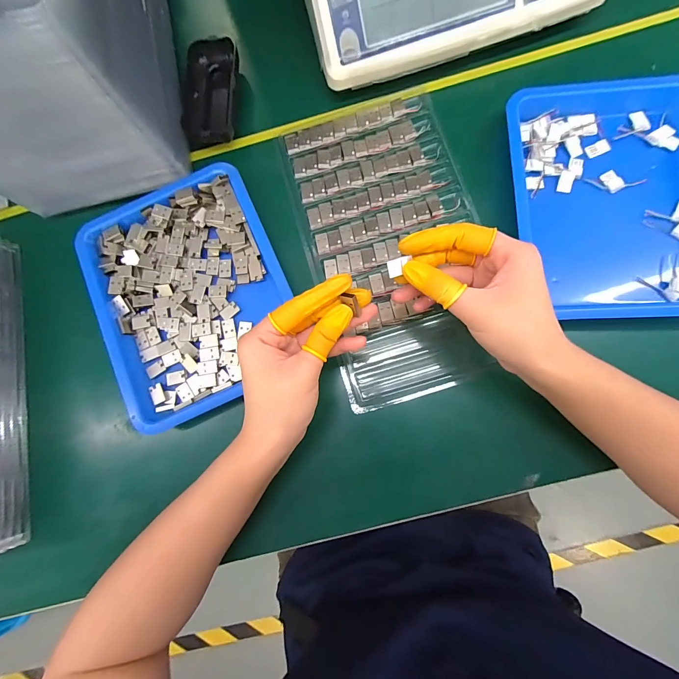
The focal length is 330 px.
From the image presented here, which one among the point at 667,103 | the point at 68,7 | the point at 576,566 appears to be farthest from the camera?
the point at 576,566

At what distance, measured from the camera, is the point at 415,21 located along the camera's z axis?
30.5cm

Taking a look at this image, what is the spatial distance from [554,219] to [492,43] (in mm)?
182

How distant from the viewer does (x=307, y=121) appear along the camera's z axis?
0.342 m

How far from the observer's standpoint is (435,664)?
225mm

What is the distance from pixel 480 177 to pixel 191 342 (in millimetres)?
317

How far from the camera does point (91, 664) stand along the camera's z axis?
22.4cm

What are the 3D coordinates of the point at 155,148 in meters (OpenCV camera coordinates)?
(-0.171, -0.178, 0.309)

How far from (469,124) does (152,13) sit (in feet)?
1.085

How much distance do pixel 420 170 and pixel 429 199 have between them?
31mm

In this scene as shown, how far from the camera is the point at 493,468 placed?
0.290 metres

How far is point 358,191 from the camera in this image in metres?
0.323

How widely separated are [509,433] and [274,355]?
21.8 cm

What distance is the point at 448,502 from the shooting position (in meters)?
0.291

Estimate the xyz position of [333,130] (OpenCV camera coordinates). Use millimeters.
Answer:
(-6, -211, 335)

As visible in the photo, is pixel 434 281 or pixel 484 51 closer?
pixel 434 281

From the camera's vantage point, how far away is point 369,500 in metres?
0.296

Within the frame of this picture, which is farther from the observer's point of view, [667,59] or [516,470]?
[667,59]

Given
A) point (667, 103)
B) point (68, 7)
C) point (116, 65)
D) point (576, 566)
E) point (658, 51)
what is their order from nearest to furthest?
point (68, 7)
point (116, 65)
point (667, 103)
point (658, 51)
point (576, 566)

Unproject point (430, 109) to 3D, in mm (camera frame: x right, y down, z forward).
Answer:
(92, -232, 334)

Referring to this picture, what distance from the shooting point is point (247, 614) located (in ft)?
3.304

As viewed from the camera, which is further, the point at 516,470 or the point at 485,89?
the point at 485,89

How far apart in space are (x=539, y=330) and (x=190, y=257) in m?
0.305
